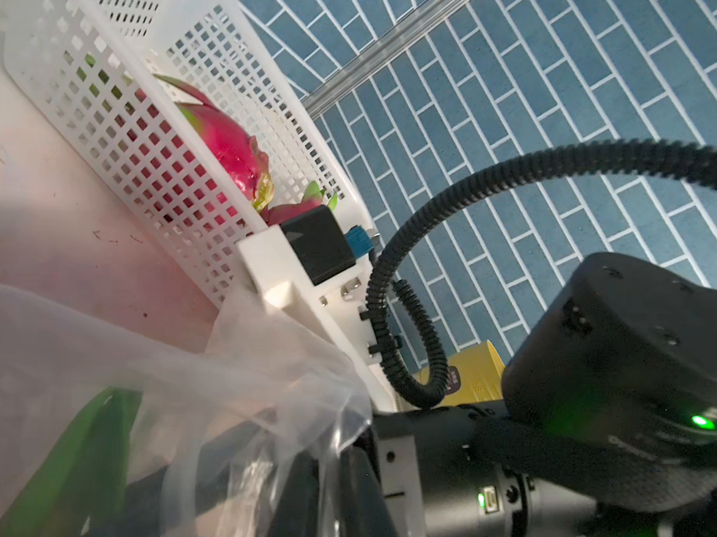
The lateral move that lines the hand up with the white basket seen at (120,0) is 18 centimeters to the left.
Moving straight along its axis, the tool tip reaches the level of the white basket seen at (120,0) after 32 centimeters.
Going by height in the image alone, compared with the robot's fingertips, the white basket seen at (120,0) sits higher.
